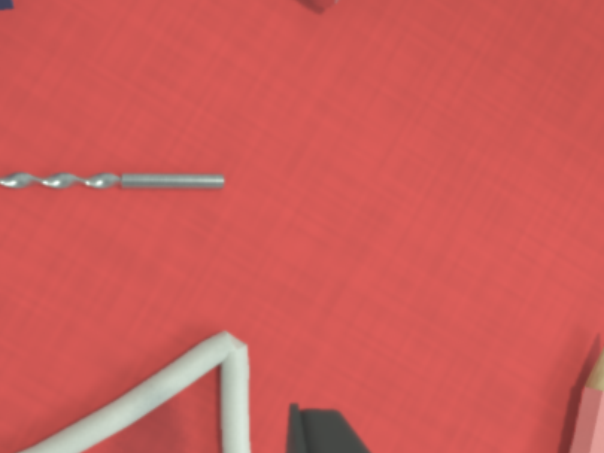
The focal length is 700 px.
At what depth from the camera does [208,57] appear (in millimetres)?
176

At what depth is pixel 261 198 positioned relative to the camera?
17.6 cm

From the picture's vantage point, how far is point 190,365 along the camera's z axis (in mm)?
162

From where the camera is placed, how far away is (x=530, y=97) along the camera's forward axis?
0.196 m

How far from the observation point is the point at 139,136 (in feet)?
0.560

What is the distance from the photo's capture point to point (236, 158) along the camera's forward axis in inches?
6.92

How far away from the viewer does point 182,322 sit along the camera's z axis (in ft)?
0.555

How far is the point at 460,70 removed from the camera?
0.192 m

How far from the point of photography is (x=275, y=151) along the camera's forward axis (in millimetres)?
178
